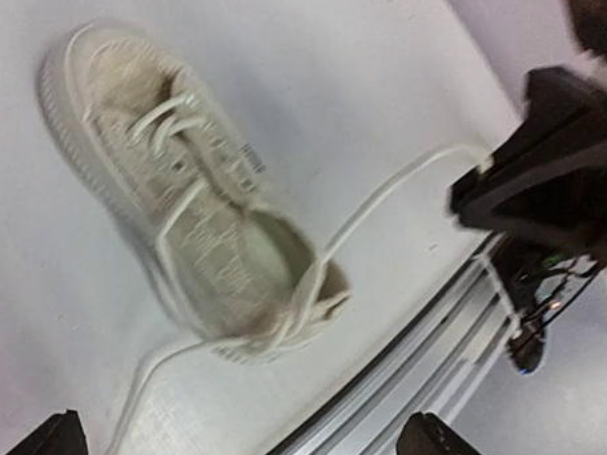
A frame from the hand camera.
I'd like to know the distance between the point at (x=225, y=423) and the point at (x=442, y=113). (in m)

0.384 m.

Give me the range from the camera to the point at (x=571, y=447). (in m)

0.460 m.

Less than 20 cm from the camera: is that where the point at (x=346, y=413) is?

No.

